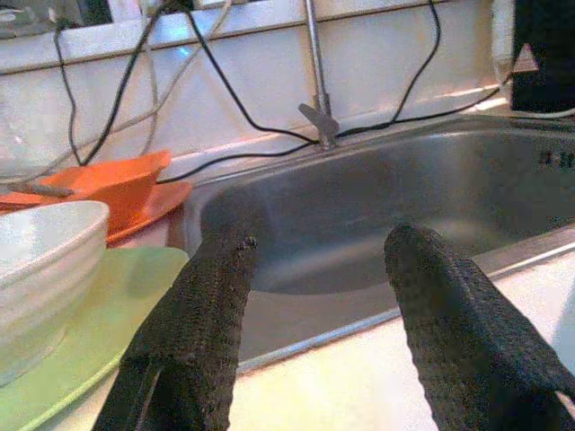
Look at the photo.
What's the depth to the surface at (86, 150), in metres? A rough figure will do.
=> I'd say 0.52 metres.
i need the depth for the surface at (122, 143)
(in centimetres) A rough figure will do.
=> Close to 54 centimetres.
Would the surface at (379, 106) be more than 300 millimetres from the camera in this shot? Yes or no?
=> Yes.
